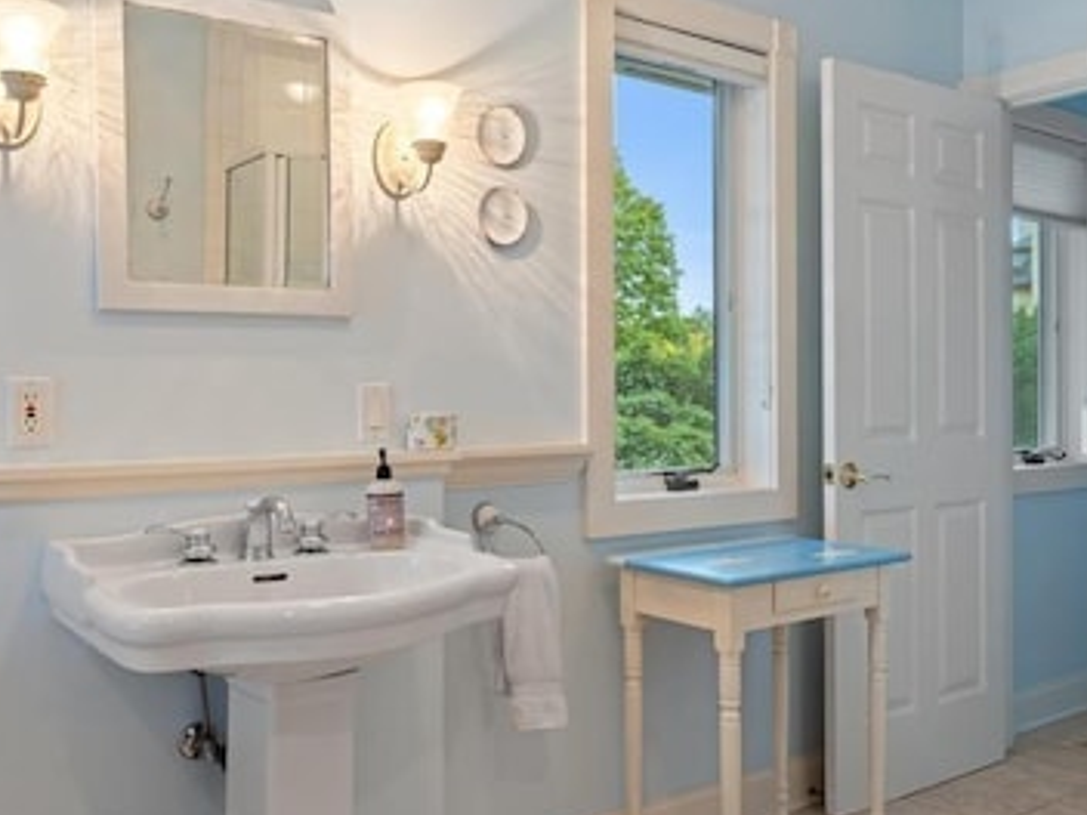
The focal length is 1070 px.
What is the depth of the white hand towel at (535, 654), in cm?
232.0
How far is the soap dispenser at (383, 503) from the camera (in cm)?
205.7
